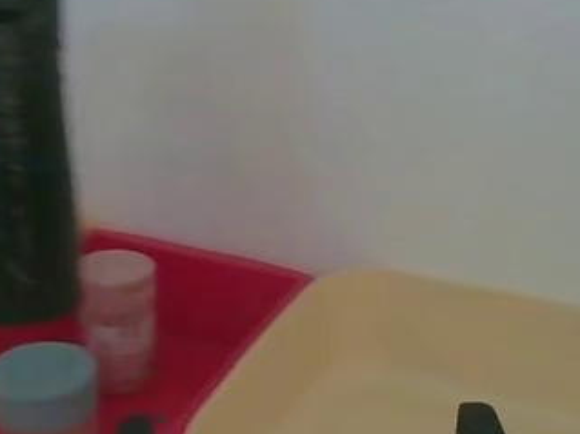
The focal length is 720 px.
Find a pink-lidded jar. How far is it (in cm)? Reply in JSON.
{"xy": [119, 278], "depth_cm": 42.2}
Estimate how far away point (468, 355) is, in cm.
46.2
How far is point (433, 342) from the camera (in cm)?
46.8
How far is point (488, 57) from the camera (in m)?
0.402
